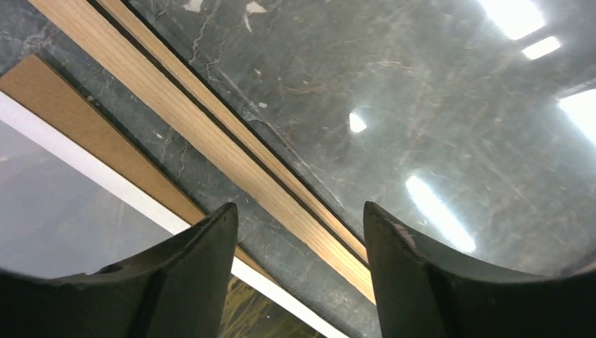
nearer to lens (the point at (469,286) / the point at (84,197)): the point at (469,286)
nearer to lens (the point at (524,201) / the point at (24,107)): the point at (24,107)
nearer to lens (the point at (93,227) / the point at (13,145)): the point at (13,145)
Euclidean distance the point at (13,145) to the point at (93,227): 0.05 metres
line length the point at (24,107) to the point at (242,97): 0.10 metres
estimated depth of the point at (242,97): 0.15 metres
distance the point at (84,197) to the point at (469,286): 0.18 metres
